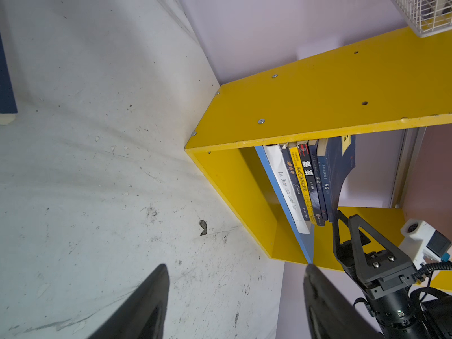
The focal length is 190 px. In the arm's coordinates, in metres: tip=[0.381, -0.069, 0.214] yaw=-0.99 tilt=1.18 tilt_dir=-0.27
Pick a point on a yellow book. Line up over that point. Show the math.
Yellow book: at (293, 150)
Spot straight below the gripper: (59, 243)
Error right in the image ≈ 0.164 m
Error up in the image ≈ 0.100 m
Image right, in the arm's axes = (cos(yaw), sin(yaw)) = (cos(-0.99), sin(-0.99)) = (0.549, -0.836)
Image up, in the arm's axes = (-sin(yaw), cos(yaw)) = (0.836, 0.549)
Move = error right × image right + error up × image up = 0.164 × (0.549, -0.836) + 0.100 × (0.836, 0.549) = (0.174, -0.082) m
Goal = tip + move = (0.381, -0.069) + (0.174, -0.082) = (0.555, -0.151) m
Distance to move = √(0.174² + (-0.082)²) = 0.192 m
Already lined up (within 0.02 m)? 0.192 ≥ 0.02, so no
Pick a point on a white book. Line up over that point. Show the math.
White book: at (273, 151)
Spot straight below the gripper: (59, 243)
Error right in the image ≈ 0.167 m
Error up in the image ≈ 0.103 m
Image right, in the arm's axes = (cos(yaw), sin(yaw)) = (cos(-0.99), sin(-0.99)) = (0.549, -0.836)
Image up, in the arm's axes = (-sin(yaw), cos(yaw)) = (0.836, 0.549)
Move = error right × image right + error up × image up = 0.167 × (0.549, -0.836) + 0.103 × (0.836, 0.549) = (0.178, -0.083) m
Goal = tip + move = (0.381, -0.069) + (0.178, -0.083) = (0.559, -0.152) m
Distance to move = √(0.178² + (-0.083)²) = 0.196 m
Already lined up (within 0.02 m)? 0.196 ≥ 0.02, so no
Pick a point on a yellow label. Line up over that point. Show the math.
Yellow label: at (344, 143)
Spot straight below the gripper: (59, 243)
Error right in the image ≈ 0.274 m
Error up in the image ≈ 0.130 m
Image right, in the arm's axes = (cos(yaw), sin(yaw)) = (cos(-0.99), sin(-0.99)) = (0.549, -0.836)
Image up, in the arm's axes = (-sin(yaw), cos(yaw)) = (0.836, 0.549)
Move = error right × image right + error up × image up = 0.274 × (0.549, -0.836) + 0.130 × (0.836, 0.549) = (0.259, -0.158) m
Goal = tip + move = (0.381, -0.069) + (0.259, -0.158) = (0.640, -0.227) m
Distance to move = √(0.259² + (-0.158)²) = 0.303 m
Already lined up (within 0.02 m)? 0.303 ≥ 0.02, so no
